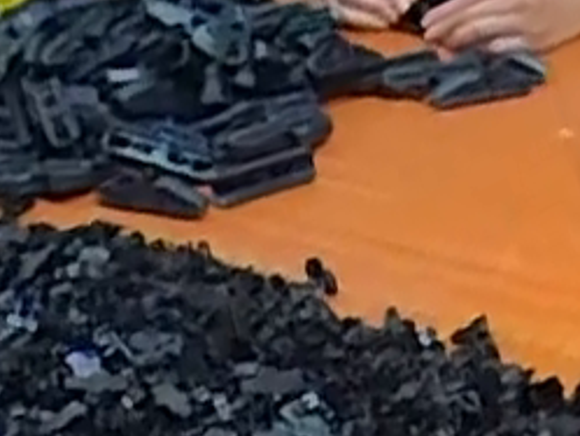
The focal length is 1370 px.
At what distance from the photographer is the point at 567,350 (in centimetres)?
68.4

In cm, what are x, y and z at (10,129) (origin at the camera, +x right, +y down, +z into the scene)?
(-18.9, -6.0, 91.8)

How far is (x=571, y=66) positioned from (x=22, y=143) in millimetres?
426

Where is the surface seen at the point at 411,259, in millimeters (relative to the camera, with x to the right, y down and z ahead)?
(68, 23, 771)

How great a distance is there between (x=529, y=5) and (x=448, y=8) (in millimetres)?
65

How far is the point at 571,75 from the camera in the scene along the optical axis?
1034mm

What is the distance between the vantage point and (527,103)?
39.25 inches

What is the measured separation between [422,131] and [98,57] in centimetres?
23.6

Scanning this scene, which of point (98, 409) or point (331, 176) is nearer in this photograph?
point (98, 409)

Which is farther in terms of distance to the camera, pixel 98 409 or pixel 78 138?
pixel 78 138

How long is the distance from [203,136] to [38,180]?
11.7cm

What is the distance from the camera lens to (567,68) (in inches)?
41.29

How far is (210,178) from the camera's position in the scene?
881 millimetres

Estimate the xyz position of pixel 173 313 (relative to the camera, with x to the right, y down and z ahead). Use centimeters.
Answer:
(-5.4, 4.4, 63.4)

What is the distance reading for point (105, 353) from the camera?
602mm

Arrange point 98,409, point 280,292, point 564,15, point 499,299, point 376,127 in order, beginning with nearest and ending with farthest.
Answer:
point 98,409
point 280,292
point 499,299
point 376,127
point 564,15

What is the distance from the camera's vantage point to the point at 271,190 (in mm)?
863

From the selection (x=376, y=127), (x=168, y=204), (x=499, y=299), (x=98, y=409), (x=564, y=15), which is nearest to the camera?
(x=98, y=409)

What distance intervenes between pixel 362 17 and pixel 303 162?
0.814ft

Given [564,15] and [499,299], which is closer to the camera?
[499,299]

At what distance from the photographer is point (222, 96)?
3.103ft

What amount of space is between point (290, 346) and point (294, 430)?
6.6cm

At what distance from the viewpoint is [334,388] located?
57.2cm
